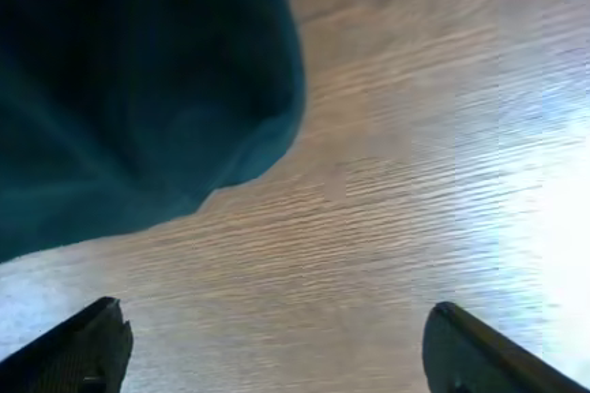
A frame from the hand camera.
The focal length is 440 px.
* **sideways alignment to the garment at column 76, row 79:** 7.9 cm left
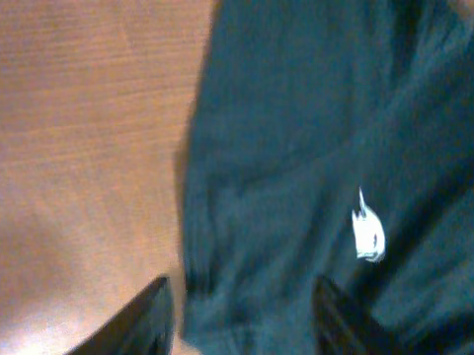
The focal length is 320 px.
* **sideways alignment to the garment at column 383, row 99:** 9.0 cm right
